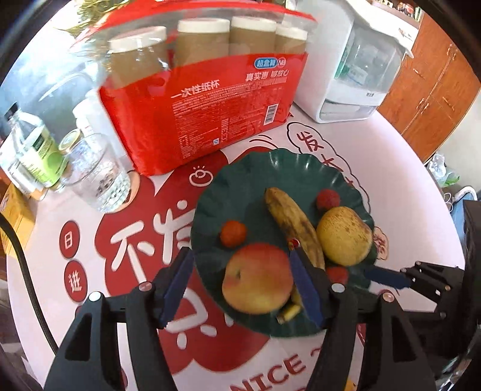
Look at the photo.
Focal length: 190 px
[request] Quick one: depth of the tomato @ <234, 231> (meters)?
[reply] 0.196 m
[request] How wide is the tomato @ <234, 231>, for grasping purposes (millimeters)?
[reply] 27 mm
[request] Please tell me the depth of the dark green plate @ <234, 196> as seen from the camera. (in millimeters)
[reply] 228 mm
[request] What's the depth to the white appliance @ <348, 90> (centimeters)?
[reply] 24.2 cm
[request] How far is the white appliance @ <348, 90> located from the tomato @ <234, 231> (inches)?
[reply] 12.2 in
